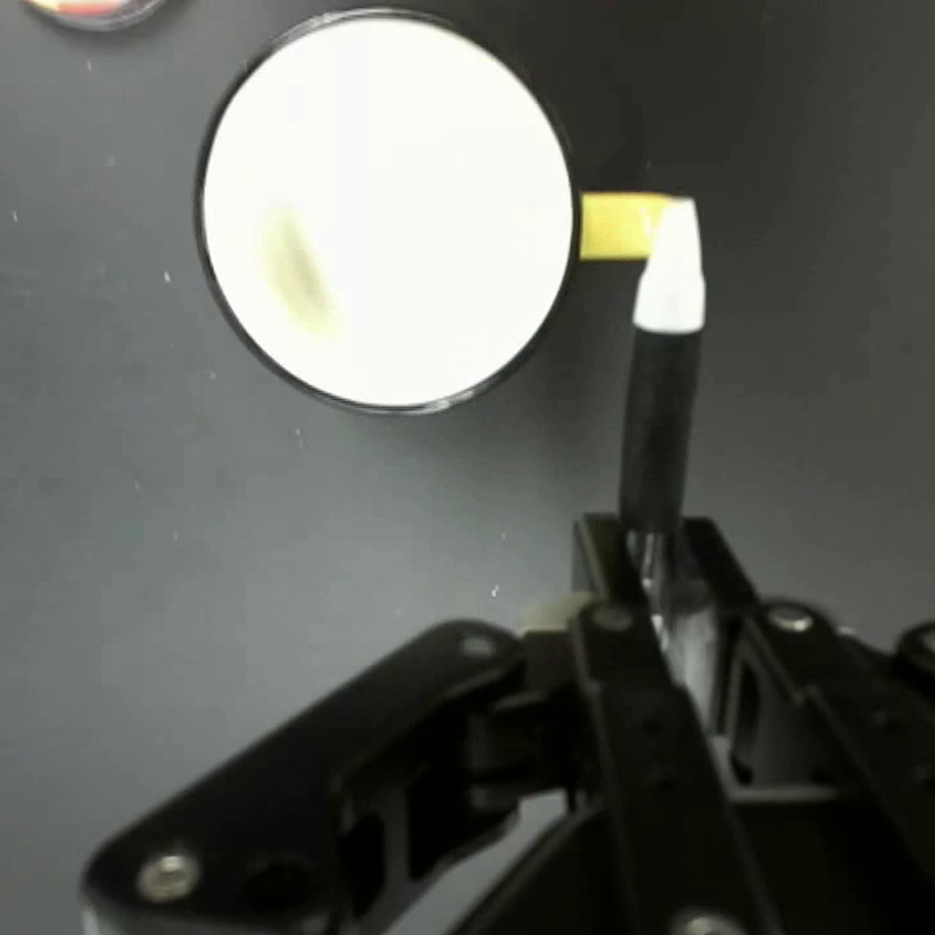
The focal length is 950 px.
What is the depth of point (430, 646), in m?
0.12
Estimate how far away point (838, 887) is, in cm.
8.5
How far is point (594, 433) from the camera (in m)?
0.34
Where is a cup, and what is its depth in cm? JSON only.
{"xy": [398, 218], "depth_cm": 23.3}
